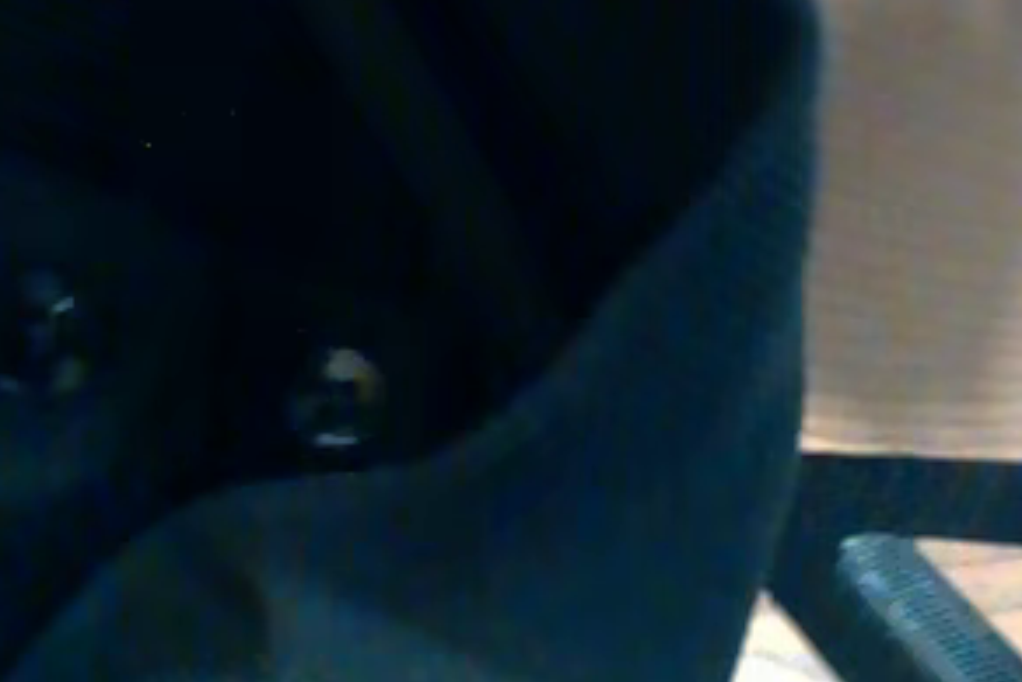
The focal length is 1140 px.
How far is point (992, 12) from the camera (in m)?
0.245
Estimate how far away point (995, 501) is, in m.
0.132
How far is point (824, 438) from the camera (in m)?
0.244
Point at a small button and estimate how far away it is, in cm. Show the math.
Position in the image: (43, 330)
Opposite edges: (42, 397), (54, 275)
Apparent size = sqrt((54 - 42)^2 + (397 - 275)^2) = 123 px
Actual size: about 1.4 cm
Distance from the camera = focal length * actual size / apparent size = 1140 * 1.4 / 123 = 13.0 cm
